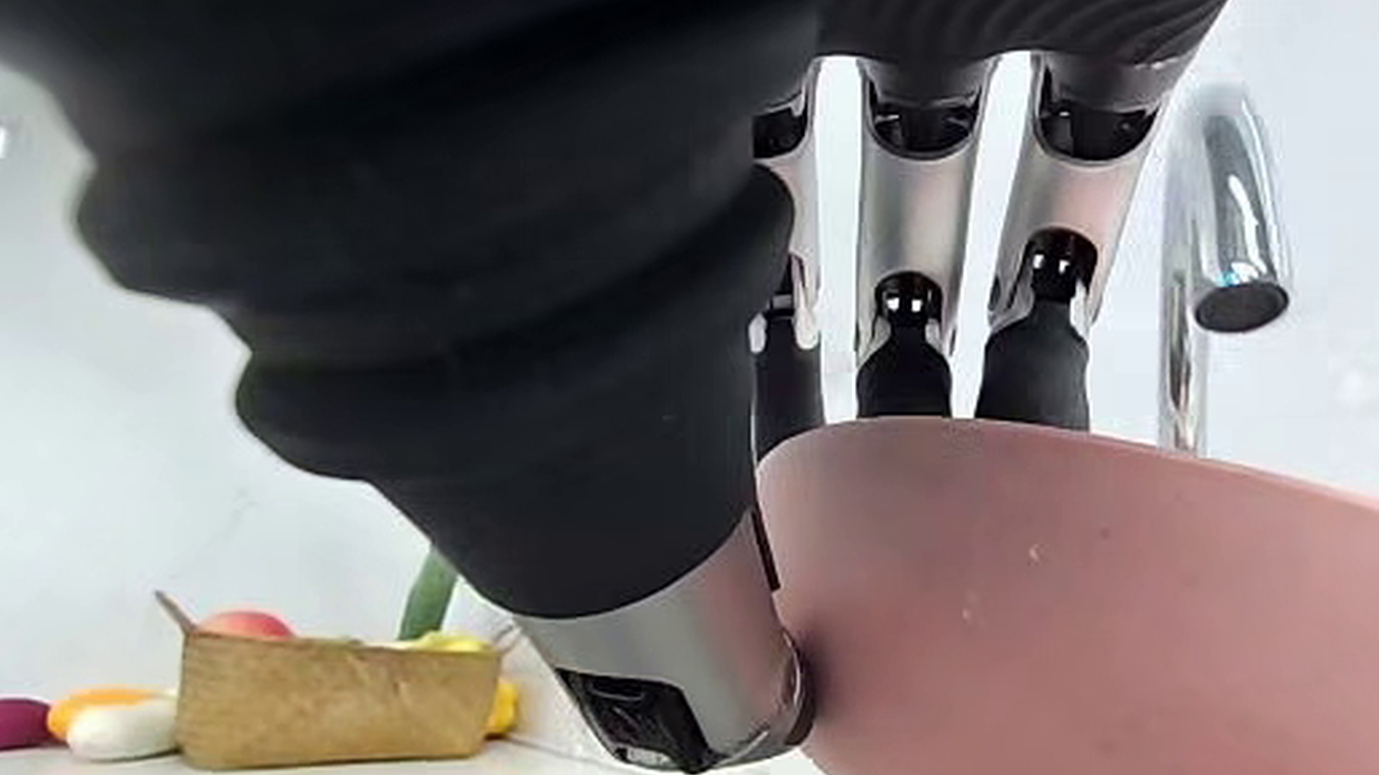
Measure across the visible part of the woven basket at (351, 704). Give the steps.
Actual size ≈ 31.1 cm
Opposite edges: (180, 682), (510, 726)
Size in pixels = √((510 − 180)² + (726 − 682)²) = 333 px
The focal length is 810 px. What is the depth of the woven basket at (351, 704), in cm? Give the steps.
Depth = focal length × actual size / size in pixels = 810 × 31.1 / 333 = 75.6 cm
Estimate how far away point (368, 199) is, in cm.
4.6
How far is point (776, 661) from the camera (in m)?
0.093
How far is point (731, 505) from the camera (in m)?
0.076
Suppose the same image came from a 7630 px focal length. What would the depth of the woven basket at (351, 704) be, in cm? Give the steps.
Depth = focal length × actual size / size in pixels = 7630 × 31.1 / 333 = 712.6 cm
